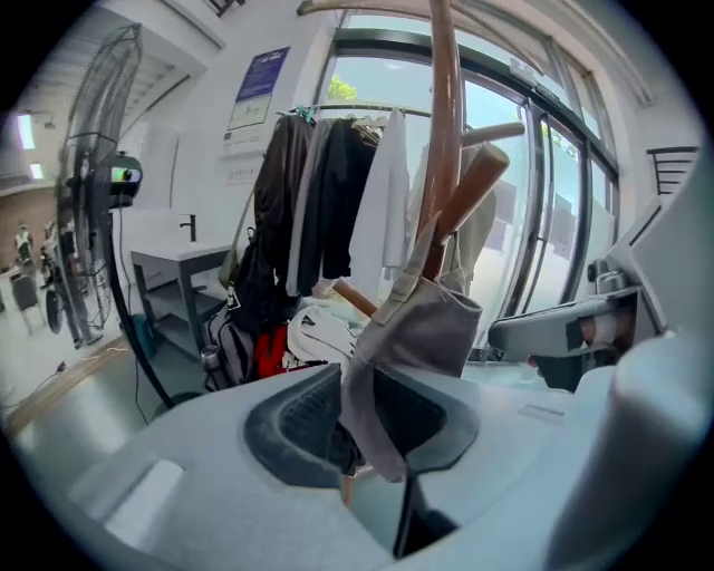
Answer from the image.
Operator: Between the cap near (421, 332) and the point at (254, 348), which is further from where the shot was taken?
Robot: The point at (254, 348)
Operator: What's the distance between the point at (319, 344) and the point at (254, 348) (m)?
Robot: 0.396 m
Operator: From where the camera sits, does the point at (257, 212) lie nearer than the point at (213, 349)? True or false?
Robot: True
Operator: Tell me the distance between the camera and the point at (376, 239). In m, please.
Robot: 0.508 m
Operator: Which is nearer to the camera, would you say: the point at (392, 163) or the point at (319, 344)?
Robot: The point at (392, 163)
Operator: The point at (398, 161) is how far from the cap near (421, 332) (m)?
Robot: 0.557 m
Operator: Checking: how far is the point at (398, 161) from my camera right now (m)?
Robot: 0.455 m
